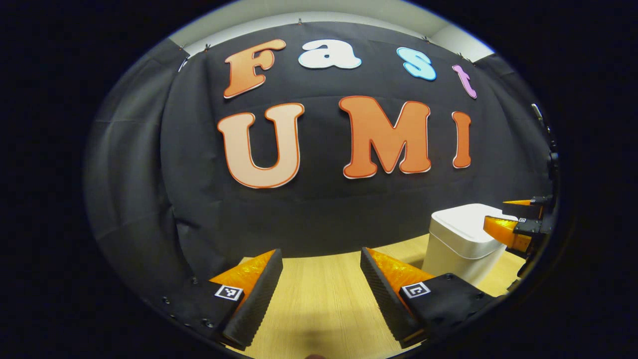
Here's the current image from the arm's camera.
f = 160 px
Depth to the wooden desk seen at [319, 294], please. Roughly 39.4 cm
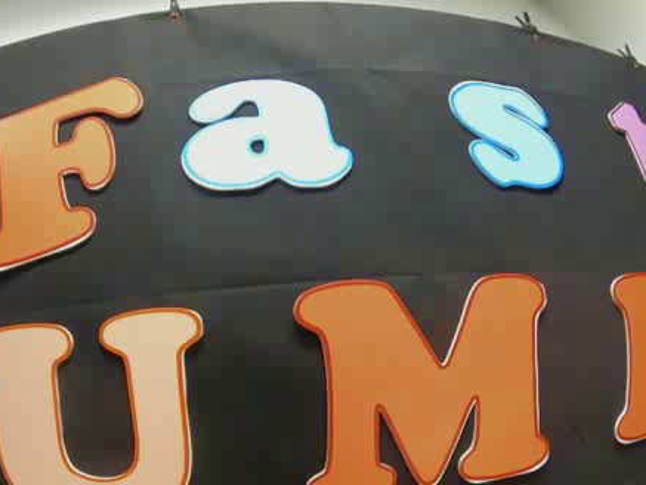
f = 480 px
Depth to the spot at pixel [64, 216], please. Roughly 58.7 cm
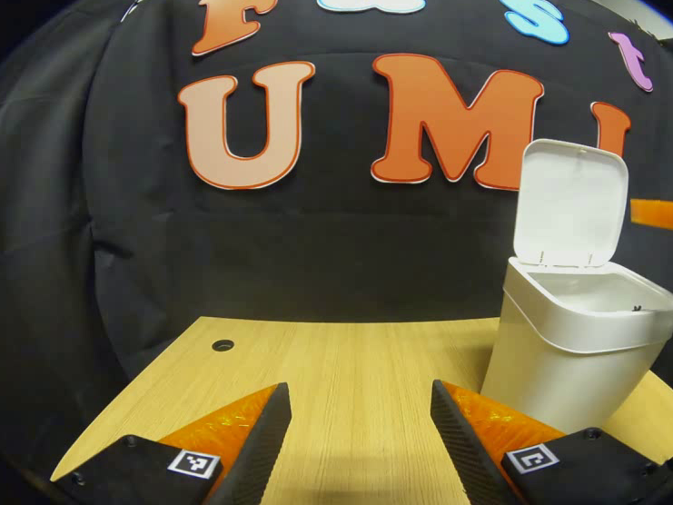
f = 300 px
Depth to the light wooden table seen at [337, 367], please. Roughly 53.8 cm
